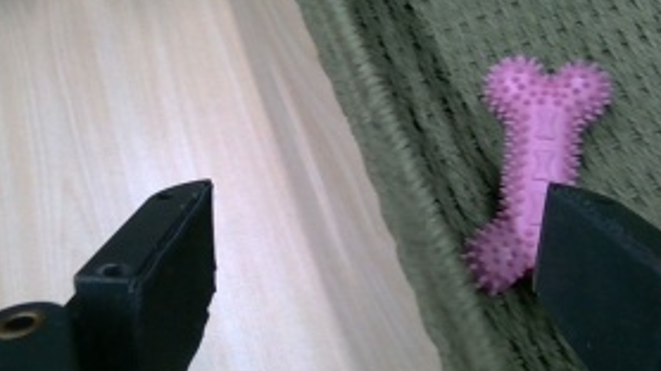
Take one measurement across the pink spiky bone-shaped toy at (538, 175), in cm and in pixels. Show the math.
Physical span ≈ 9.3 cm
Edge pixels: (529, 269), (549, 75)
Apparent span = √((549 - 529)² + (269 - 75)²) = 195 px
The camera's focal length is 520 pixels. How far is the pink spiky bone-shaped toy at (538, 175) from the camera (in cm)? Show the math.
Depth = focal length · physical span / apparent span = 520 · 9.3 / 195 = 24.8 cm
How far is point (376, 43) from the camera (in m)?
0.299
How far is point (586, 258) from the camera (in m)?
0.087
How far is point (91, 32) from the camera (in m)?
0.344
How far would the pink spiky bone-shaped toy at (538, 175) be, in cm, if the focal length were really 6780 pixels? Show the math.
Depth = focal length · physical span / apparent span = 6780 · 9.3 / 195 = 323.4 cm
